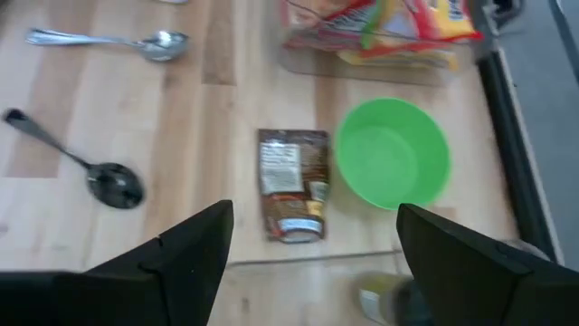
**Question:** What depth would a depth sensor at the camera report for the point at (412, 254) in centimeters? Just the number.
**Answer:** 9.4

**Question:** How far would I have to move to get from the brown food packet located at (291, 184) to the point at (484, 219) in a straight line in centimeters? Just the number.
**Answer:** 22.3

**Question:** Does the green bowl located at (392, 151) sit beyond the 70 cm mark from the camera?
**Answer:** No.

**Question:** distance from camera to the point at (16, 265) in centimeters? Just the number.
**Answer:** 26.3

**Question:** Tell me how far into the scene the brown food packet located at (291, 184) sits, measured from the camera. [centimeters] Just the number.
**Answer:** 30.2

